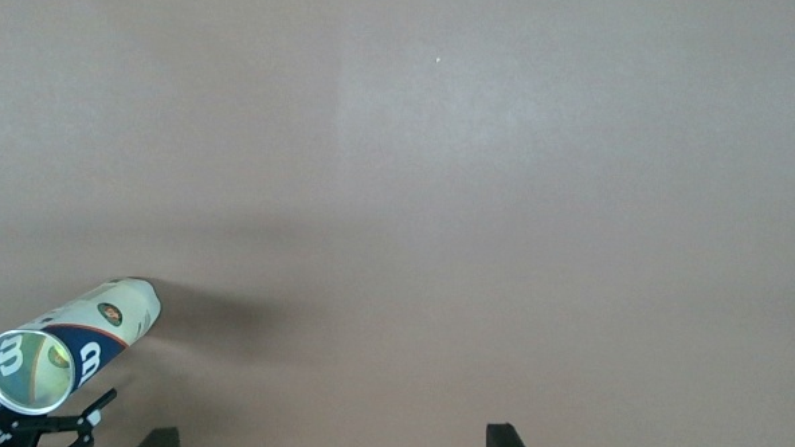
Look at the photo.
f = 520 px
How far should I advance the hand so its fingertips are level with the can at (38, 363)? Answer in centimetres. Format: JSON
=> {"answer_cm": 31.2}
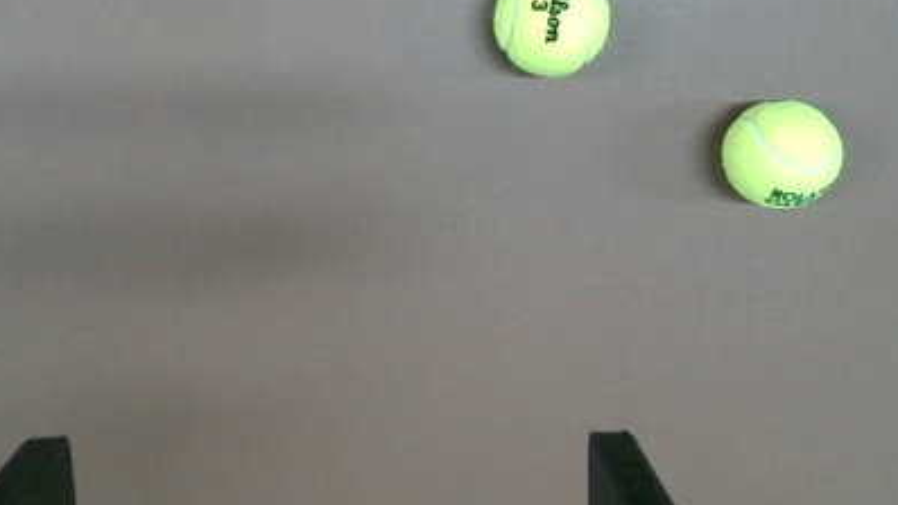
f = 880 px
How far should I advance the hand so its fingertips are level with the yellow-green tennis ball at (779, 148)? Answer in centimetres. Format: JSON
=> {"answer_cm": 35.7}
